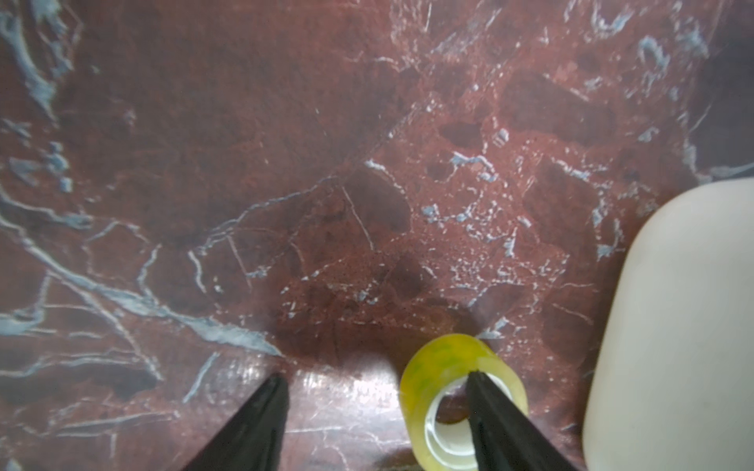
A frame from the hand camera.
Relative to where the gripper currently aims, the tape roll located at (454,355) lies 0.03 m to the right and 0.00 m up.
By my estimate, the tape roll located at (454,355) is 0.10 m from the camera.
